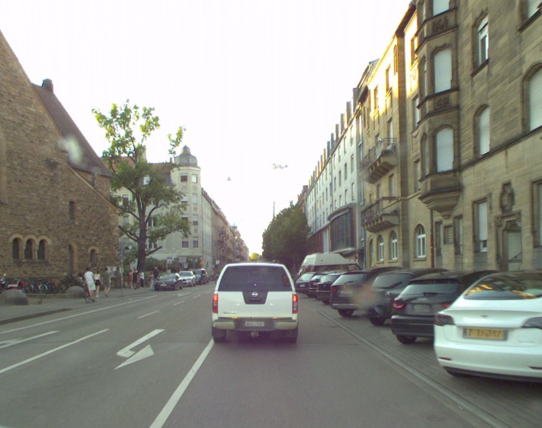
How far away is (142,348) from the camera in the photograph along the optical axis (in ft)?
28.8

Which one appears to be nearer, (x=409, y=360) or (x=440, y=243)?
(x=409, y=360)

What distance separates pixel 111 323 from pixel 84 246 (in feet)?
84.1

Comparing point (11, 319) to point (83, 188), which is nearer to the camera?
point (11, 319)

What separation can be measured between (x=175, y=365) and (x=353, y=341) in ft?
14.5

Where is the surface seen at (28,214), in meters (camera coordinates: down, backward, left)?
(0.08, -30.96, 16.72)

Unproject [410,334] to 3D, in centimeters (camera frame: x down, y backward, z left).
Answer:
(230, -868, -267)

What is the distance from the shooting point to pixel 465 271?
874cm

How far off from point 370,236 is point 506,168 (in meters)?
21.2

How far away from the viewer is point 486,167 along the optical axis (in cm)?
1874

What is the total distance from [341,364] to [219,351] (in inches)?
95.8

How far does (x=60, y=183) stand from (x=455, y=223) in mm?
27176

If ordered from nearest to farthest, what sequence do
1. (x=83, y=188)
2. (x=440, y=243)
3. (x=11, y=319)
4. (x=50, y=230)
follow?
(x=11, y=319) → (x=440, y=243) → (x=50, y=230) → (x=83, y=188)

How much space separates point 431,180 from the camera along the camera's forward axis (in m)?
21.9

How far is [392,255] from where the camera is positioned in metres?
31.0

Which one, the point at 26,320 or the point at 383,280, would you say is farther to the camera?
the point at 26,320

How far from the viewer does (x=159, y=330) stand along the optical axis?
1145 cm

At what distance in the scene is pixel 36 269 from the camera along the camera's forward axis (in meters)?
31.0

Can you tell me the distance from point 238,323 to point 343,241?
38.5 m

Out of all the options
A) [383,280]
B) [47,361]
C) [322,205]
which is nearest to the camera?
[47,361]

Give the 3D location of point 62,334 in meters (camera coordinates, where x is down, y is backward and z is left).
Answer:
(2.96, -10.90, 5.22)

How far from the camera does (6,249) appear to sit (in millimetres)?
29126

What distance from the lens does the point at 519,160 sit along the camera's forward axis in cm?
1641
